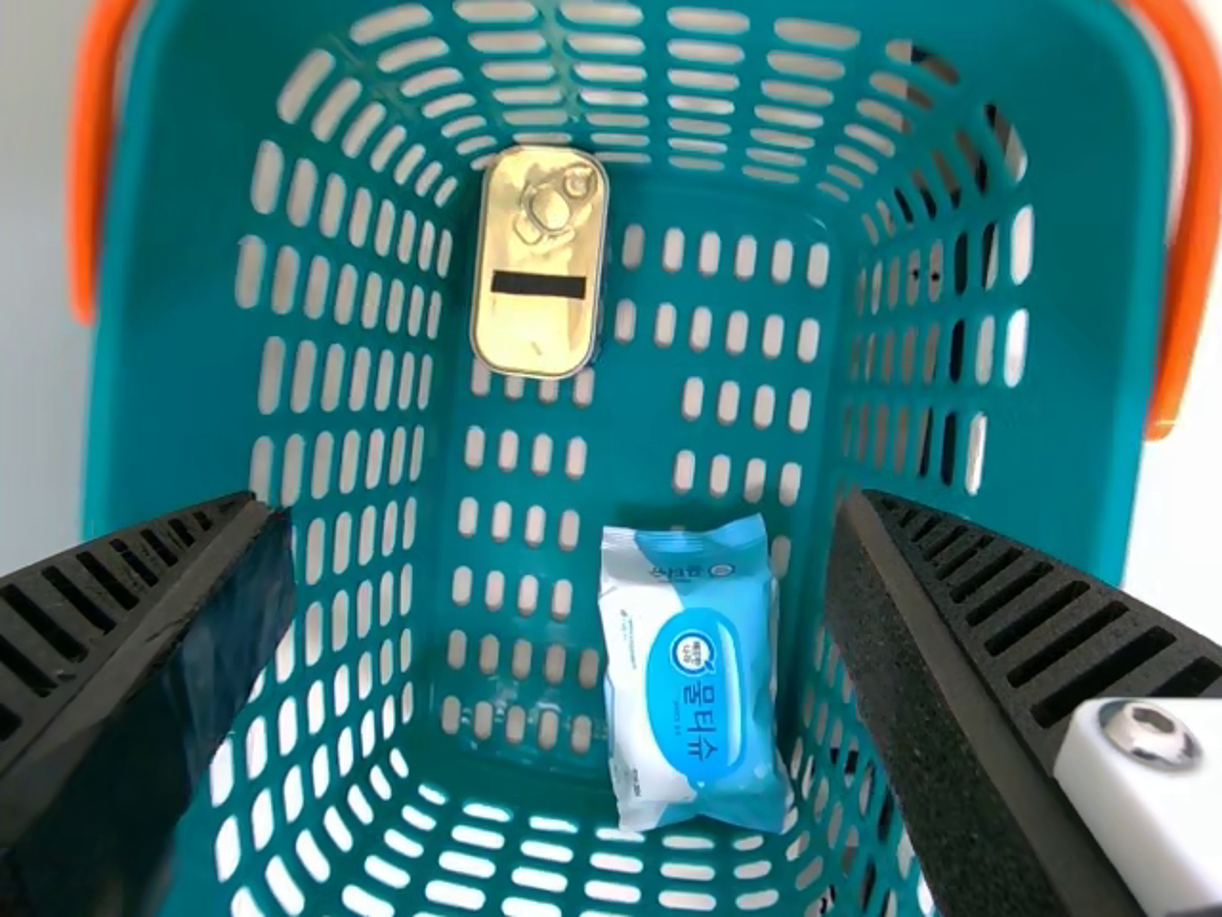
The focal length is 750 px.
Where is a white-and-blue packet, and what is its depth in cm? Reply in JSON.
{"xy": [692, 679], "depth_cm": 33.4}
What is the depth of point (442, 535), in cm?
39.7
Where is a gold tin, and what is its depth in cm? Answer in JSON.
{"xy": [539, 268], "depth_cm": 33.2}
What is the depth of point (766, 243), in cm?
37.0
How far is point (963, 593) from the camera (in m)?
0.092
